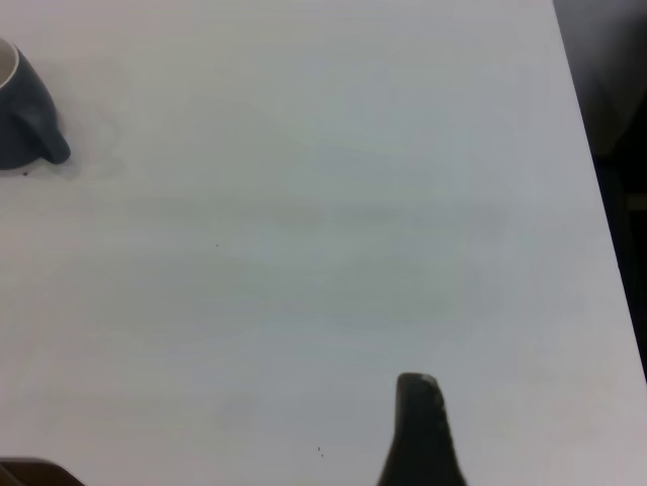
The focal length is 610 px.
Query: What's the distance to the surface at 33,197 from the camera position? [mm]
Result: It's roughly 538 mm from the lens.
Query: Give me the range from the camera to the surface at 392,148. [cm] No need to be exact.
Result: Depth: 57 cm.
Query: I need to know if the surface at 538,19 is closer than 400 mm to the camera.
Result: No.
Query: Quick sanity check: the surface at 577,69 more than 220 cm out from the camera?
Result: No.
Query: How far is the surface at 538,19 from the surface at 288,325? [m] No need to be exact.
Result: roughly 0.43 m
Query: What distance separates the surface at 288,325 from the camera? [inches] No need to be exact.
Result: I'd say 19 in.
